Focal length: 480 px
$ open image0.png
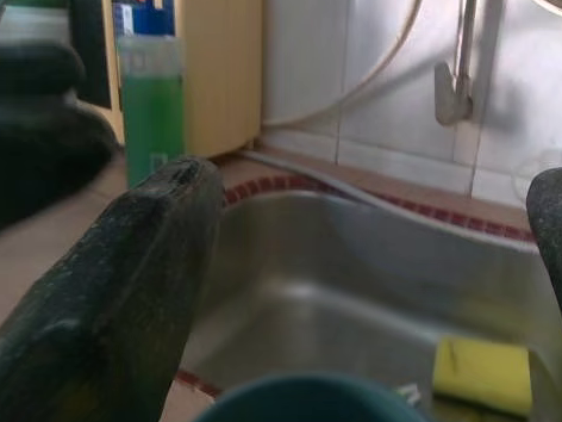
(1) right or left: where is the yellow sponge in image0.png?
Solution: Right.
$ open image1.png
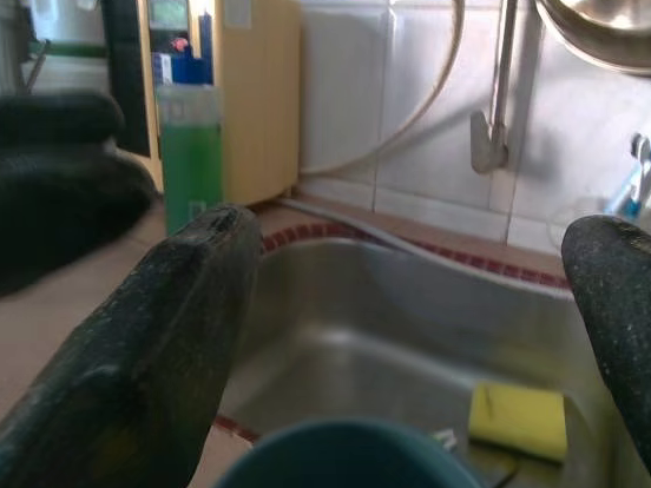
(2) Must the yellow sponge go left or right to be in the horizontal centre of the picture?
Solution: Left.
